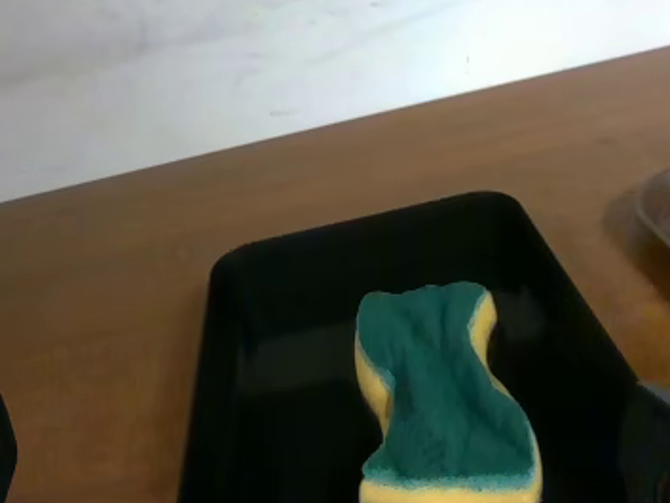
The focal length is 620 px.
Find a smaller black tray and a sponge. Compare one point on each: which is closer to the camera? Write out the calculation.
Smaller black tray: at (283, 431), depth ≈ 30.9 cm
Sponge: at (452, 473), depth ≈ 22.9 cm
Compare the depths: 22.9 < 30.9
Closer to the camera: sponge
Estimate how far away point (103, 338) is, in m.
0.41
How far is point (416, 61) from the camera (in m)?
0.60
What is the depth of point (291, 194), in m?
0.52
